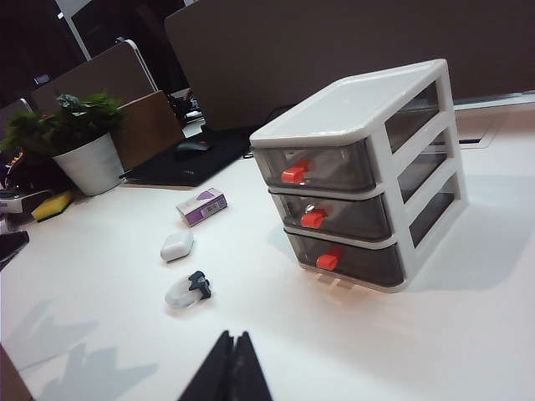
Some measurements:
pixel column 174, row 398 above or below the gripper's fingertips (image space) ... below
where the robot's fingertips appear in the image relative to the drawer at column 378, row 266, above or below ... below
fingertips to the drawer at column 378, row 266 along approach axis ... 19.5 cm
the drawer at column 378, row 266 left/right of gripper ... right
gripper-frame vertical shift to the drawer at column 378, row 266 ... 14.5 cm down
